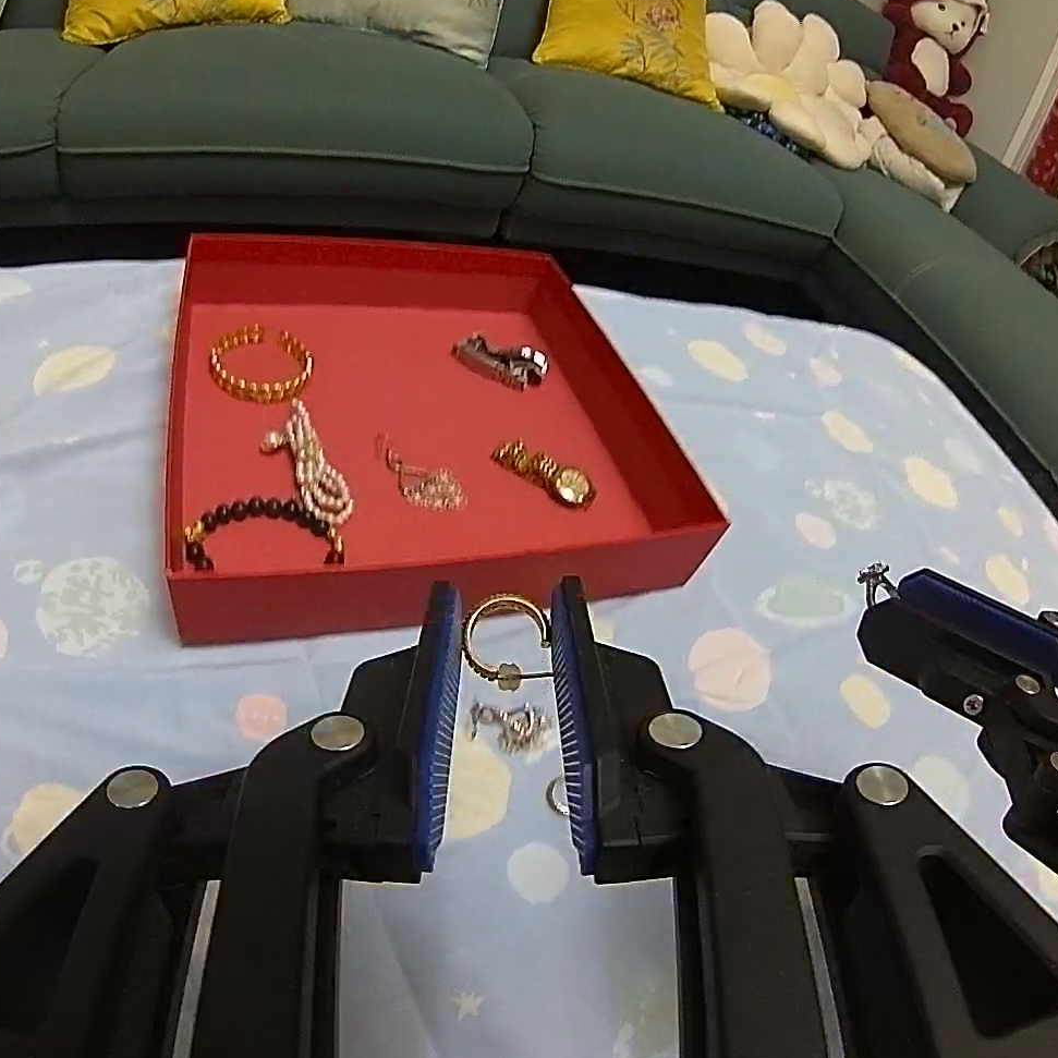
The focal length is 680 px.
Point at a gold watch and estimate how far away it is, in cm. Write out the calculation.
Location: (563, 484)
Endpoints: (504, 443), (591, 500)
Span in the image = sqrt((591 - 504)^2 + (500 - 443)^2) = 104 px
True span: about 5.4 cm
Depth = focal length * true span / span in the image = 680 * 5.4 / 104 = 35.3 cm
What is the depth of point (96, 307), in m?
0.358
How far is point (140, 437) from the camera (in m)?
0.298
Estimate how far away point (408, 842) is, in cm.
6.6
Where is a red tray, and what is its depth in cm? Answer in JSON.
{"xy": [382, 312], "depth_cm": 43.0}
